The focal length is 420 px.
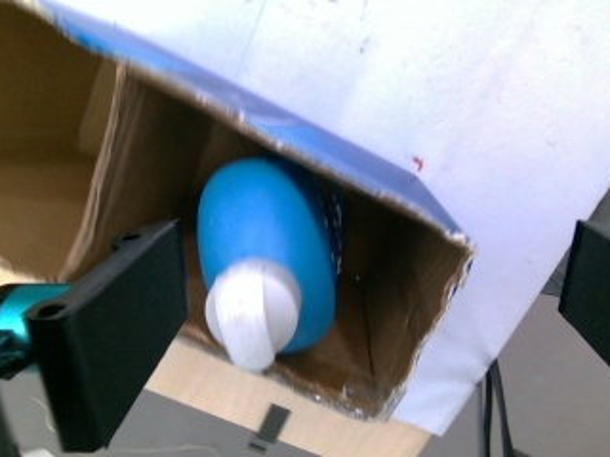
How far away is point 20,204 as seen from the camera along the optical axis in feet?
0.730

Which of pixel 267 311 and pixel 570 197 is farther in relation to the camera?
pixel 570 197

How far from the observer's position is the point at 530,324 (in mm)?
1014

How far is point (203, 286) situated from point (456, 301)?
22.3 centimetres

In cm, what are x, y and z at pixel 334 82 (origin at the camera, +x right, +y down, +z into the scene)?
(2.2, -10.8, 30.6)

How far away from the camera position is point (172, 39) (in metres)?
0.308

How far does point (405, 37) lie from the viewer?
293 mm

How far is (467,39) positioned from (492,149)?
83 millimetres

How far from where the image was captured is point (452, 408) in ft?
1.241

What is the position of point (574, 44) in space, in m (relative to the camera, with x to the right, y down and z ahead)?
(0.195, -0.133, 0.282)

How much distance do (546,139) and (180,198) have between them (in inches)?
11.02

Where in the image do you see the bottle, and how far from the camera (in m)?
(265,252), 0.154 m

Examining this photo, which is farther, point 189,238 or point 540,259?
point 540,259

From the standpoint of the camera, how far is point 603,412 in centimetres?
106.9

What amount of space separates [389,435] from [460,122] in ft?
1.008

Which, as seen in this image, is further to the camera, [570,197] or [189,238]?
[570,197]

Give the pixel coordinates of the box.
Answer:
(248, 115)

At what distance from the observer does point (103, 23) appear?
30.0 cm

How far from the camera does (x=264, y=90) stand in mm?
312
